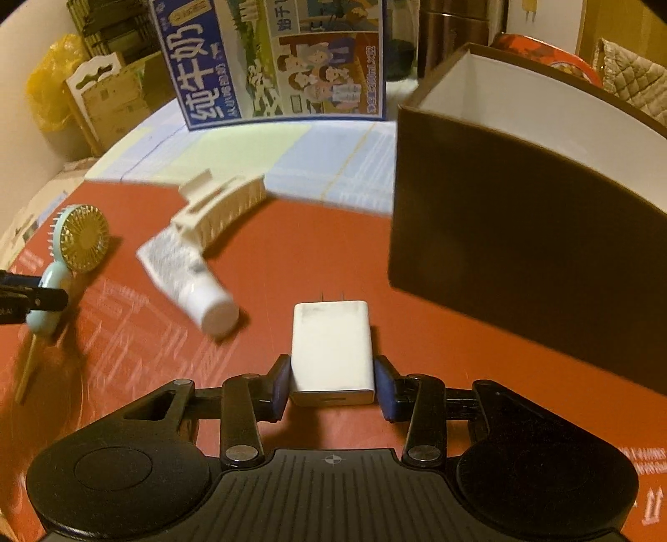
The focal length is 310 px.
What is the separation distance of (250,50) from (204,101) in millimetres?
99

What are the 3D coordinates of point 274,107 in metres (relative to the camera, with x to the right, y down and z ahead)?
(-0.072, -0.227, 0.340)

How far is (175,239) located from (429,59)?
0.44 metres

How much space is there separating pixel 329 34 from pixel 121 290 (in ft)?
1.07

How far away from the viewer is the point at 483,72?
23.9 centimetres

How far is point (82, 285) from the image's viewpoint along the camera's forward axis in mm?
227

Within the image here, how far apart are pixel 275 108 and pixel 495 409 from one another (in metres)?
0.39

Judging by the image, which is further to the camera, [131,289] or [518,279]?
[131,289]

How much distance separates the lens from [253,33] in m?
0.26

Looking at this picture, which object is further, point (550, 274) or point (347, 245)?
point (347, 245)

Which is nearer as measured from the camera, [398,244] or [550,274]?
[550,274]

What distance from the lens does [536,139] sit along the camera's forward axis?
0.864 ft

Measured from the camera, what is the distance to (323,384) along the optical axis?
12.5cm

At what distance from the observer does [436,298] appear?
0.19m

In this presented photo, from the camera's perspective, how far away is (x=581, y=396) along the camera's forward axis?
141 millimetres

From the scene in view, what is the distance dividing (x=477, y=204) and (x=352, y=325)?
0.08m

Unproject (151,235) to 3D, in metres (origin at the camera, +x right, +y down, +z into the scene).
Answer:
(-0.169, -0.049, 0.255)

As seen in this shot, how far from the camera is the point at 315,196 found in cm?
26.1

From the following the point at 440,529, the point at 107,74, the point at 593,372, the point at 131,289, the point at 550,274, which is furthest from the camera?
the point at 107,74

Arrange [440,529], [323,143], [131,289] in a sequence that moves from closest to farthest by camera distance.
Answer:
1. [440,529]
2. [131,289]
3. [323,143]

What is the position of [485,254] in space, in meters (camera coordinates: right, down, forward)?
(0.075, -0.017, 0.140)

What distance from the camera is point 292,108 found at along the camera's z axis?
1.116ft

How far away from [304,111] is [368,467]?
386 millimetres
